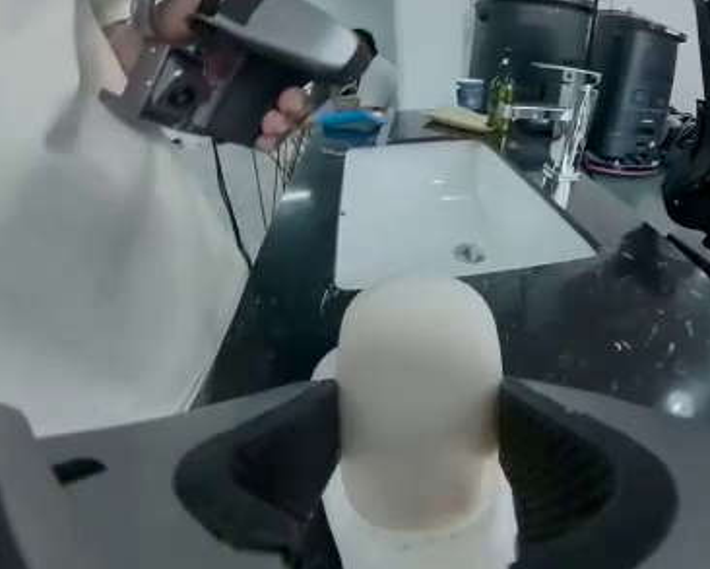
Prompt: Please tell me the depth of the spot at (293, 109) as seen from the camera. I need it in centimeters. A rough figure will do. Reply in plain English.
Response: The camera is 16cm from the spot at (293, 109).

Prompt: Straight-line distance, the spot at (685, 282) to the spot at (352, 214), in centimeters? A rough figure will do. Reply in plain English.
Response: They're about 42cm apart.

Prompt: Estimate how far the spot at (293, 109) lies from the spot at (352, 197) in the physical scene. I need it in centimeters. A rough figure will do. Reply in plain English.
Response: I get 27cm.

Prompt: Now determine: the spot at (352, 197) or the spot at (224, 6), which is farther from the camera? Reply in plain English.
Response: I think the spot at (352, 197).

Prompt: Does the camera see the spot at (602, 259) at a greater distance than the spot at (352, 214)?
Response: Nope

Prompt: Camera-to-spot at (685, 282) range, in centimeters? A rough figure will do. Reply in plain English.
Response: 20cm, roughly.

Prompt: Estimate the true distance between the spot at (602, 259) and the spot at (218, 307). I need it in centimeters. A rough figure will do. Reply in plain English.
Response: 41cm or so.

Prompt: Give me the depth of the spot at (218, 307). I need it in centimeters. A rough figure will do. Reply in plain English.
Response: Its depth is about 28cm.

